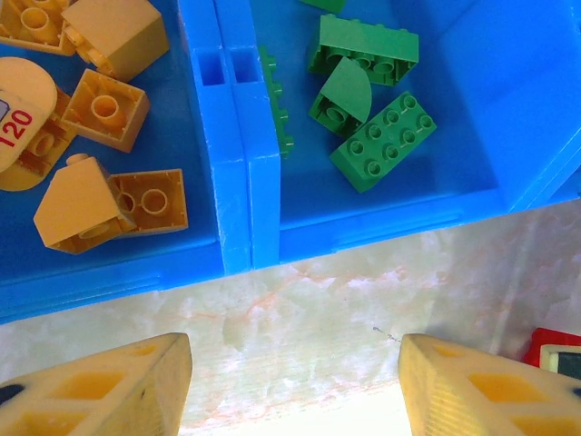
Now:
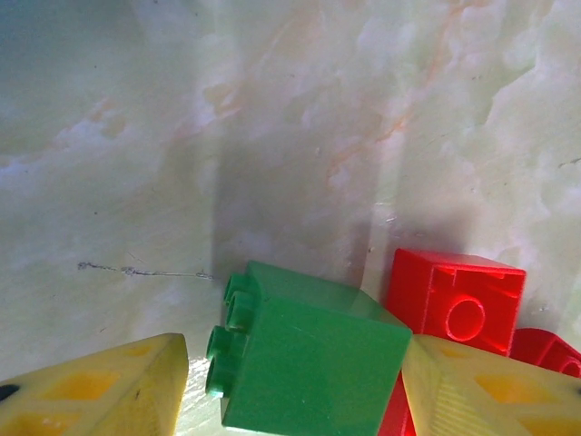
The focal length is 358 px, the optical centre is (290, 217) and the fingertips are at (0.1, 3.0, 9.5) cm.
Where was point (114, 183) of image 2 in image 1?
[396, 298]
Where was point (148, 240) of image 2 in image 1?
[401, 325]
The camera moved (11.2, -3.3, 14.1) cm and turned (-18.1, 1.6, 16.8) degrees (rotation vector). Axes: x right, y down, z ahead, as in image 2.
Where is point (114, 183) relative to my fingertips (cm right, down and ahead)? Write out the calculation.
In image 1: (396, 298)
Lens distortion: small
With the camera's turn undone = (396, 298) rotated by (18.1, -1.6, -16.8) degrees = (387, 153)
Shift in x = 387 - 114 = 273 px
Pixels from centre = 387 - 290 = 97 px
Depth = (focal length * move right - pixels from centre * move ahead) / shift = (358 * 11.2 - 97 * 14.1) / 273 = (4009.6 - 1367.7) / 273 = 2641.9 / 273 = 9.7 cm
Right of the camera = (x - centre x) * depth / focal length = (114 - 290) * 9.7 / 358 = -4.8 cm
Down from the camera = (y - centre y) * depth / focal length = (183 - 217) * 9.7 / 358 = -0.9 cm
Offset = (right, down, depth) - fingertips = (-4.8, -0.9, 9.7) - (0.1, 3.0, 9.5) = (-4.9, -3.9, 0.2) cm
Between the fingers? no
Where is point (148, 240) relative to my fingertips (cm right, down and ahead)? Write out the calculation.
In image 1: (401, 325)
Lens distortion: small
With the camera's turn undone = (401, 325) rotated by (18.1, -1.6, -16.8) degrees = (396, 176)
Shift in x = 396 - 148 = 248 px
Pixels from centre = 396 - 290 = 106 px
Depth = (focal length * move right - pixels from centre * move ahead) / shift = (358 * 11.2 - 106 * 14.1) / 248 = (4009.6 - 1494.6) / 248 = 2515 / 248 = 10.1 cm
Right of the camera = (x - centre x) * depth / focal length = (148 - 290) * 10.1 / 358 = -4.0 cm
Down from the camera = (y - centre y) * depth / focal length = (240 - 217) * 10.1 / 358 = 0.6 cm
Offset = (right, down, depth) - fingertips = (-4.0, 0.6, 10.1) - (0.1, 3.0, 9.5) = (-4.1, -2.4, 0.6) cm
Between the fingers? no
